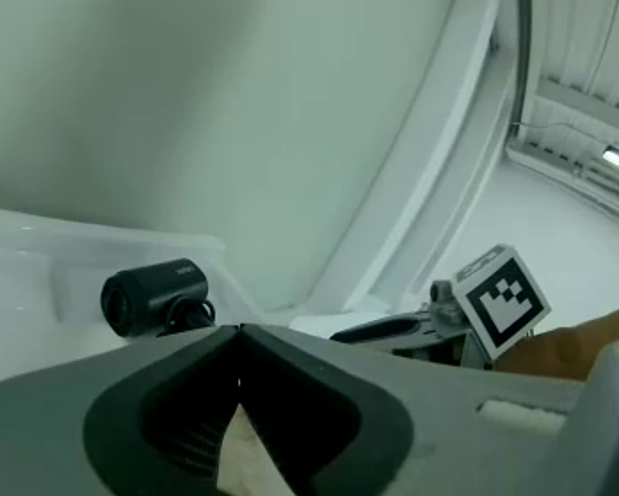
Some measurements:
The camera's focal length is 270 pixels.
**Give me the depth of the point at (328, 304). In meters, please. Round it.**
1.30 meters

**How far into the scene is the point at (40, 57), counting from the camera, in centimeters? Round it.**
19 centimeters

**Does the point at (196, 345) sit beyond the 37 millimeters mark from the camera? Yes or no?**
Yes

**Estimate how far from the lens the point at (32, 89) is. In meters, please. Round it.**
0.20 meters

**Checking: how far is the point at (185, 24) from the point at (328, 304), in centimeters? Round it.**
120 centimeters

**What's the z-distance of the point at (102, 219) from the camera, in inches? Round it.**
16 inches

